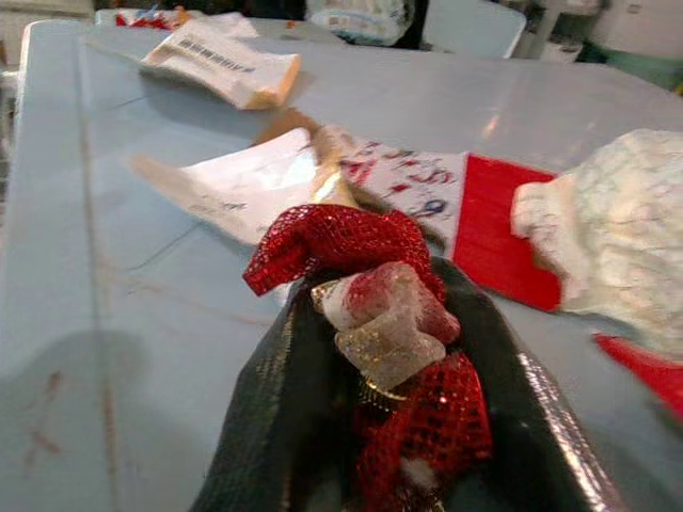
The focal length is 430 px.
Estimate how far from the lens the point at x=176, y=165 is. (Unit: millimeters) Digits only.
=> 228
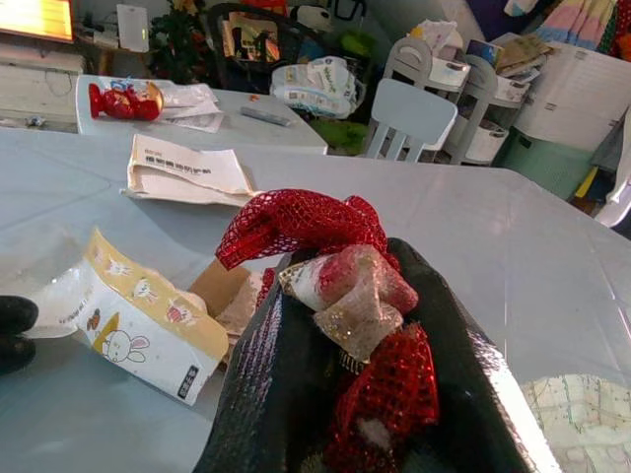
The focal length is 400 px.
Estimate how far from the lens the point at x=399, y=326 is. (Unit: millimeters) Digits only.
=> 61
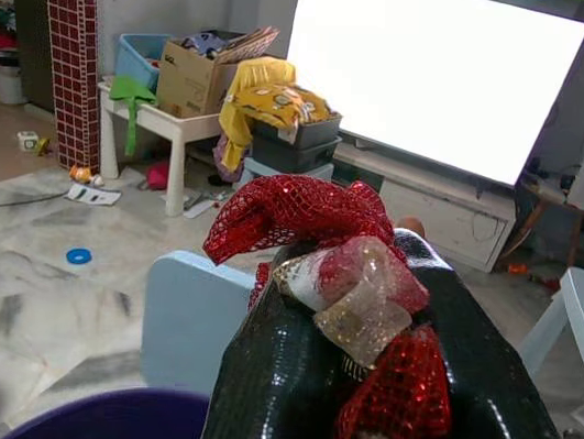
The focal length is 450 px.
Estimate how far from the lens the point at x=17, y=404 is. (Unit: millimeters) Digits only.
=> 999
